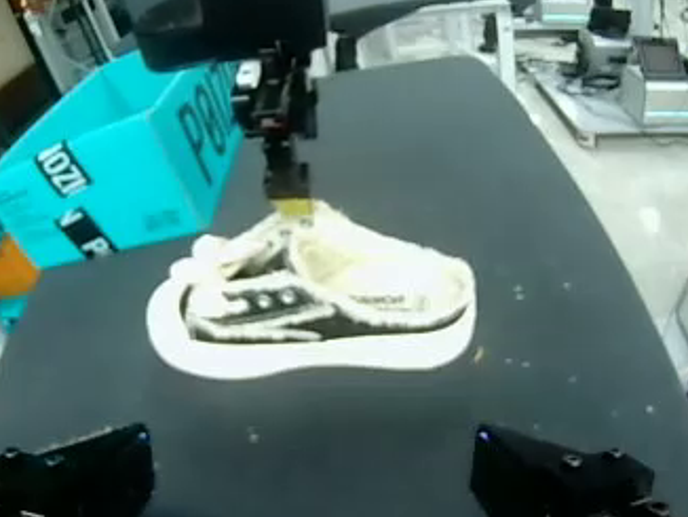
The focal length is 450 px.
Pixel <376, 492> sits 10.0in from the camera.
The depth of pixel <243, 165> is 23.0in.
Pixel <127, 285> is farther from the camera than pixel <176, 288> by 4.6in.
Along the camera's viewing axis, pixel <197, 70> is 19.7in out.
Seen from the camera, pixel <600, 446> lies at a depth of 9.4in.
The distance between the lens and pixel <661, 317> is 41.2in.
